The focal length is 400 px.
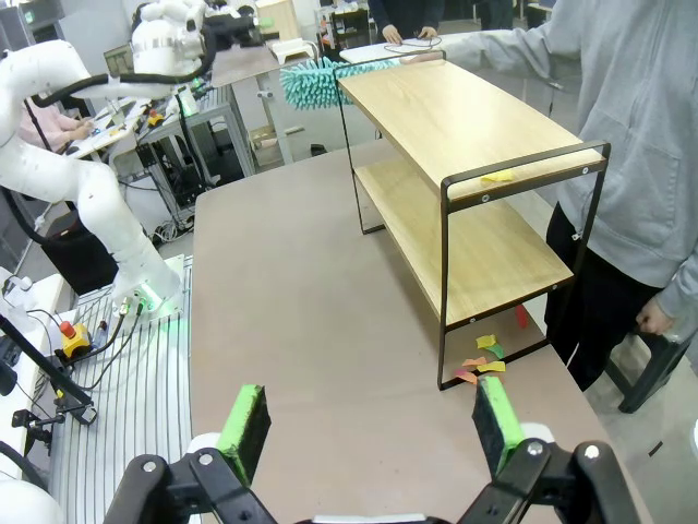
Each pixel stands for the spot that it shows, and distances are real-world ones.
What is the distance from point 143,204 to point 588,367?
8.362 feet

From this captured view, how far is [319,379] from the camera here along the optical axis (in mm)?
619

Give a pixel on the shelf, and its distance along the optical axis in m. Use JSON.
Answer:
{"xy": [469, 186], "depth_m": 0.333}

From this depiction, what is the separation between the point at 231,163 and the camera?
253.9 centimetres

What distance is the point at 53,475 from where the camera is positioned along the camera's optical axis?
0.655 m

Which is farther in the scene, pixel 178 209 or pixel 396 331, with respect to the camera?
pixel 178 209

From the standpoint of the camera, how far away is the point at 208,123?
8.601ft

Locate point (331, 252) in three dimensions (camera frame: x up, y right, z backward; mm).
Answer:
(37, -35, -822)

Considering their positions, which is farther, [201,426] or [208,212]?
[208,212]

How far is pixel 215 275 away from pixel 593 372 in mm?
959

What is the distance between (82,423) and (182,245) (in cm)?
185.4

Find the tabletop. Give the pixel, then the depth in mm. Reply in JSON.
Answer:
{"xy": [317, 329], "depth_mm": 689}

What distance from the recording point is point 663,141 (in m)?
0.429

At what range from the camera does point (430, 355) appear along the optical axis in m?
0.616

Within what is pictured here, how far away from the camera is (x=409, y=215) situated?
2.012 ft

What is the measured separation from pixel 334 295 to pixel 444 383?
10.78 inches

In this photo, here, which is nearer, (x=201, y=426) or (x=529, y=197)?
(x=201, y=426)

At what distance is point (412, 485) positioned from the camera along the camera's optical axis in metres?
0.474

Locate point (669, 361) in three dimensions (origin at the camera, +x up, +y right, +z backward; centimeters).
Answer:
(-28.1, 99.2, -90.3)
